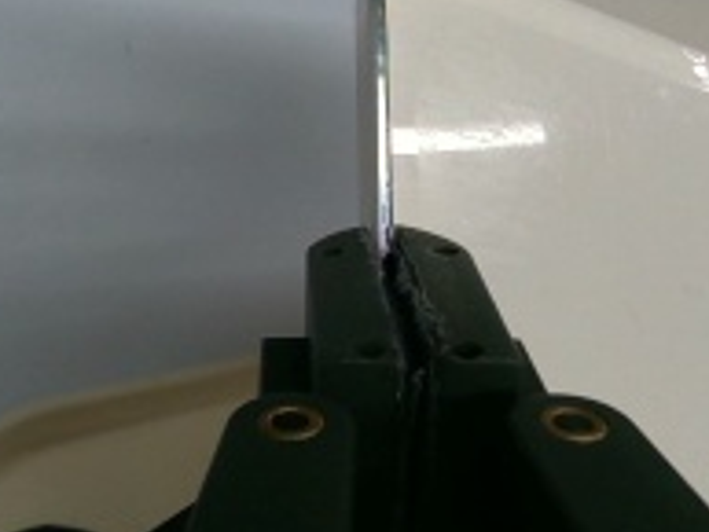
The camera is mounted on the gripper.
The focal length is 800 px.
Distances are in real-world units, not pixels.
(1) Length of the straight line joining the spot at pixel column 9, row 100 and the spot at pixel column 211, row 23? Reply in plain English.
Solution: Taking depth into account, the spot at pixel column 9, row 100 and the spot at pixel column 211, row 23 are 0.074 m apart.
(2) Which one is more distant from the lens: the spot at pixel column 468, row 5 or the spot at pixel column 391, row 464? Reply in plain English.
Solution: Of the two, the spot at pixel column 468, row 5 and the spot at pixel column 391, row 464, the farther is the spot at pixel column 468, row 5.
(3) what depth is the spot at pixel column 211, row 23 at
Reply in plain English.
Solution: Along the camera's viewing axis, the spot at pixel column 211, row 23 is 0.249 m out.
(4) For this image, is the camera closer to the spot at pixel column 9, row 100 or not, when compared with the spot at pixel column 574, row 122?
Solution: No
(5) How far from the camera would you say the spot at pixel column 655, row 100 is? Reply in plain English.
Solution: In this image, the depth of the spot at pixel column 655, row 100 is roughly 0.183 m.
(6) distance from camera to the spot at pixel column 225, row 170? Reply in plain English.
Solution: The spot at pixel column 225, row 170 sits 0.228 m from the camera.
